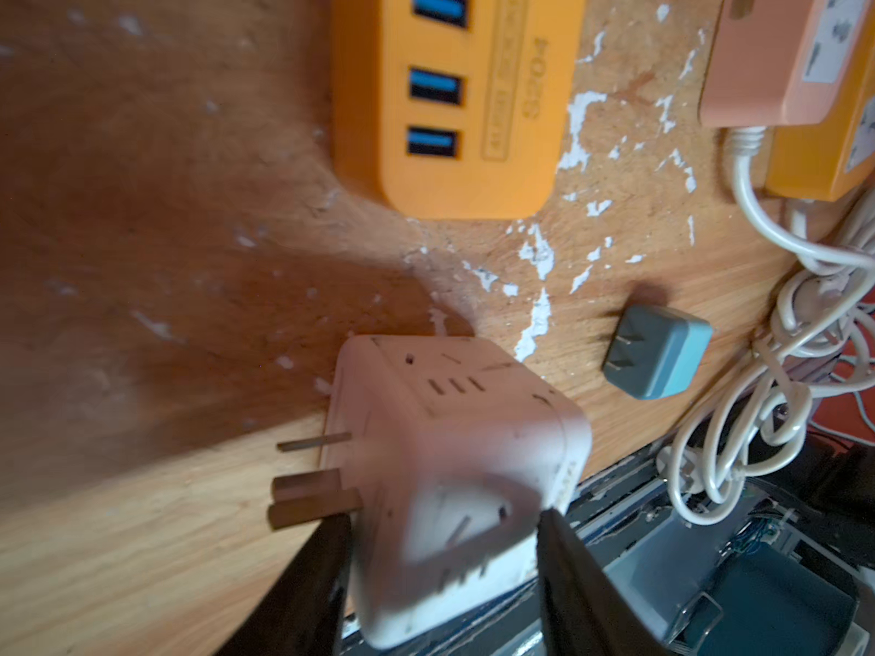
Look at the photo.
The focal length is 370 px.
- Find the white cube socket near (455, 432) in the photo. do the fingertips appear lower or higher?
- lower
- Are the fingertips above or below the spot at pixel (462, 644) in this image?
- above
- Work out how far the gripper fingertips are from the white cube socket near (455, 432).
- roughly 3.3 centimetres
